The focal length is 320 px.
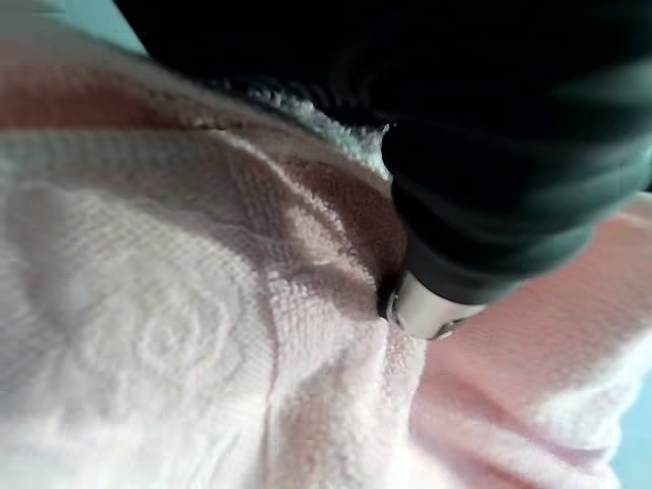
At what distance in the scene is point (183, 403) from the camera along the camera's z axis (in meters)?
0.122

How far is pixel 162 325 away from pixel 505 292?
109mm

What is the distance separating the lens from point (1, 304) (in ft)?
0.294

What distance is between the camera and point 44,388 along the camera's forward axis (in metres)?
0.100

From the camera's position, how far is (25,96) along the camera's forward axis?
0.091 m

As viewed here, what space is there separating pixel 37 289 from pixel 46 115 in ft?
0.168

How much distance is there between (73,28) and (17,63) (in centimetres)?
1.9

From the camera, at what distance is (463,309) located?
8.3cm

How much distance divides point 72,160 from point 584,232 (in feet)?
0.459

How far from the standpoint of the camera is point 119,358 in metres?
0.108

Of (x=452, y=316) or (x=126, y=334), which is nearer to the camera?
(x=452, y=316)

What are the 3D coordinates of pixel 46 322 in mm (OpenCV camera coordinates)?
(-87, 19, 97)

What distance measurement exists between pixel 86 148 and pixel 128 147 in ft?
0.037

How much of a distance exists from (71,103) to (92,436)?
4.37 inches

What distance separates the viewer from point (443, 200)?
71mm

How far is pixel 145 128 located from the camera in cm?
10.5

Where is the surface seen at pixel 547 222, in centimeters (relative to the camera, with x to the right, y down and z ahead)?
(4.2, -0.8, 6.4)

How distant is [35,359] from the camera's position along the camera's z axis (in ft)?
0.316

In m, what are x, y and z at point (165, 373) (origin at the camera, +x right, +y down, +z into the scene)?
(-0.061, 0.040, 0.116)
